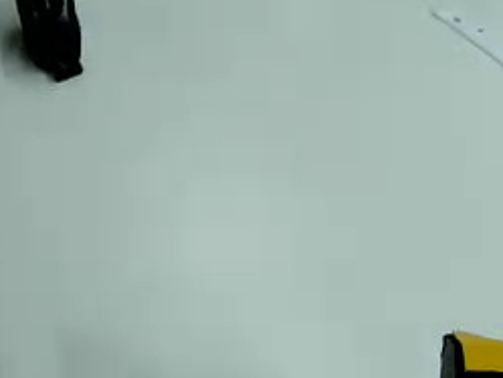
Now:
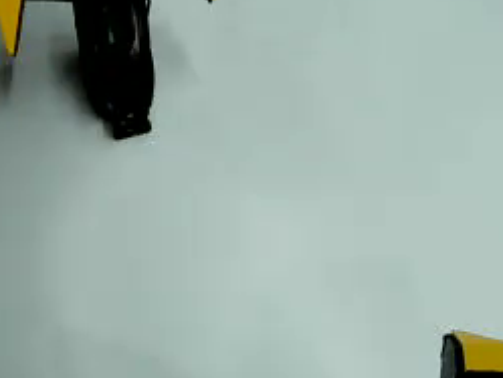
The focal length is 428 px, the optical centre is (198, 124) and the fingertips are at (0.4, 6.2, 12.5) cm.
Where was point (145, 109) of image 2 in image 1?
[77, 59]
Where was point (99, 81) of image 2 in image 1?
[40, 42]
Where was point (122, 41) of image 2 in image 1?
[55, 7]
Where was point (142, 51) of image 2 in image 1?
[70, 17]
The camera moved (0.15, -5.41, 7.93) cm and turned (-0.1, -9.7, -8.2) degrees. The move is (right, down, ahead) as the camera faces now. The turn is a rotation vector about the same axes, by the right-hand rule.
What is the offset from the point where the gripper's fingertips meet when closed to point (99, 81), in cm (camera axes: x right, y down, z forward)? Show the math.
In image 1: (40, 42)
Lens distortion: too large to triangulate
Estimated depth ≈ 26.2 cm
Right of the camera = (x - centre x) × depth / focal length = (99 - 198) × 26.2 / 428 = -6.1 cm
Down from the camera = (y - centre y) × depth / focal length = (81 - 124) × 26.2 / 428 = -2.6 cm
Offset = (right, down, depth) - fingertips = (-6.1, -2.6, 26.2) - (0.4, 6.2, 12.5) = (-6.5, -8.8, 13.7) cm
Would closing now pinch that exact spot? no
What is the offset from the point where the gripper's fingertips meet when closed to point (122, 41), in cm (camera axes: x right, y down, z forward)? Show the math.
In image 1: (55, 7)
Lens distortion: too large to triangulate
Estimated depth ≈ 25.8 cm
Right of the camera ≈ -4.7 cm
Down from the camera ≈ -5.1 cm
Offset = (right, down, depth) - fingertips = (-4.7, -5.1, 25.8) - (0.4, 6.2, 12.5) = (-5.1, -11.3, 13.3) cm
Would closing now pinch that exact spot? no
